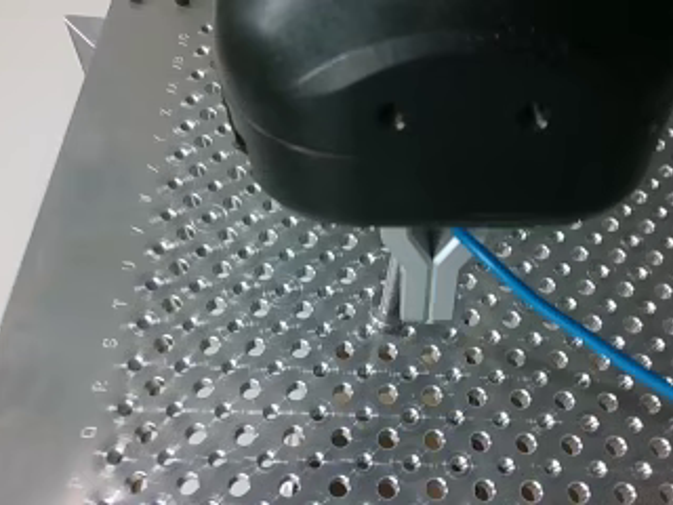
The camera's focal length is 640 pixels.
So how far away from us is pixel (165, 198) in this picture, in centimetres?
33.3 cm

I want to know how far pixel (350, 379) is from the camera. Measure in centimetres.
28.4 cm

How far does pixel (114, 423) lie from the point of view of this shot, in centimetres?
27.1 cm

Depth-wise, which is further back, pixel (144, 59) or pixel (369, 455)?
Pixel (144, 59)

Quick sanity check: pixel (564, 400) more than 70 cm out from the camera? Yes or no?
No

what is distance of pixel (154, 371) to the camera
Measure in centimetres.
28.4 cm

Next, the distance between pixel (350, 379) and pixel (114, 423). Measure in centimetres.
10.0 cm

